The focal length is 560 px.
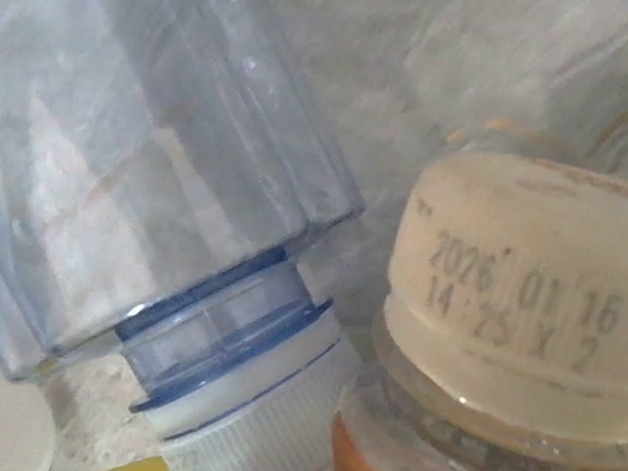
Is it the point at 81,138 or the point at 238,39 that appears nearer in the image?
the point at 238,39

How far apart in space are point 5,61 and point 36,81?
0.035 ft

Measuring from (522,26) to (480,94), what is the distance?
11mm

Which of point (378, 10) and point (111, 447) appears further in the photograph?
point (111, 447)

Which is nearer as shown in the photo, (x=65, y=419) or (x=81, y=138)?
(x=81, y=138)

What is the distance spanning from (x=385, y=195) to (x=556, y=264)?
5.0 centimetres

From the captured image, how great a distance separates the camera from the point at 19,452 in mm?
134

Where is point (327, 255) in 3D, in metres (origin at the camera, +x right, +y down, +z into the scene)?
(0.003, 0.004, 0.107)

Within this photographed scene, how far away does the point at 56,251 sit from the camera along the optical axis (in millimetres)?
143

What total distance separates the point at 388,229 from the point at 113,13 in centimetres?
7.2

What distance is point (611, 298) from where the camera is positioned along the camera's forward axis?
0.164ft

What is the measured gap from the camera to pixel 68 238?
0.459ft

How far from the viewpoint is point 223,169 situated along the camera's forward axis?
11.4 centimetres

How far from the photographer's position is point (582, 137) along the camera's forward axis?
0.082 m

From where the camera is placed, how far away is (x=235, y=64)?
0.356 ft

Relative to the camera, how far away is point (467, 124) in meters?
0.090

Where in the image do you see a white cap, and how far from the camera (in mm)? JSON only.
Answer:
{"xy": [254, 428], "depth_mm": 77}

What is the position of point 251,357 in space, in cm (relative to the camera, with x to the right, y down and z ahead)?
(-0.8, 1.7, 7.7)

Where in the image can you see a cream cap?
(558, 303)
